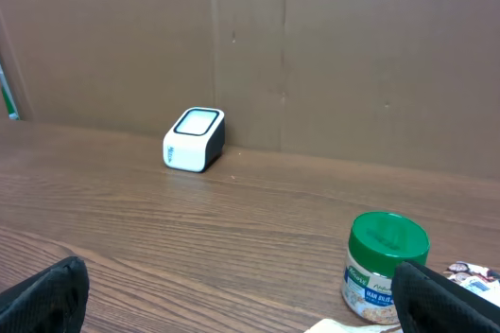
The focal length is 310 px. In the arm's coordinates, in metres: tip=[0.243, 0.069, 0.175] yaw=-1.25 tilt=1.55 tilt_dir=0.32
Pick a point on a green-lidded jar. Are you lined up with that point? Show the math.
Green-lidded jar: pixel (384, 266)
Going straight down, the gripper lands: below the picture
Gap right in the picture ≈ 0.110 m
Gap up in the picture ≈ 0.117 m
Picture right, in the arm's axes = (cos(yaw), sin(yaw)) = (cos(-1.25), sin(-1.25)) = (0.315, -0.949)
Picture up, in the arm's axes = (-sin(yaw), cos(yaw)) = (0.949, 0.315)
Move = gap right × picture right + gap up × picture up = 0.110 × (0.315, -0.949) + 0.117 × (0.949, 0.315) = (0.146, -0.068) m
Goal = tip + move = (0.243, 0.069) + (0.146, -0.068) = (0.389, 0.001) m
Distance to move = √(0.146² + (-0.068)²) = 0.161 m
Lined up (within 0.02 m)? 0.161 ≥ 0.02, so no
